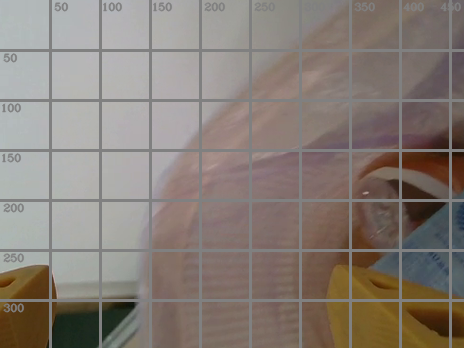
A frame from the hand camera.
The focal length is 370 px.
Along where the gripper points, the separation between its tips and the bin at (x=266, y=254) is 4.2 inches.
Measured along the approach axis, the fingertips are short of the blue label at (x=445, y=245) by 1.8 inches.
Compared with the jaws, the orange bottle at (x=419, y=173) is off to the right.
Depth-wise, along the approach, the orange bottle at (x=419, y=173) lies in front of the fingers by 3.8 inches.
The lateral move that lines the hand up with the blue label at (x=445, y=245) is 3.9 inches to the right.
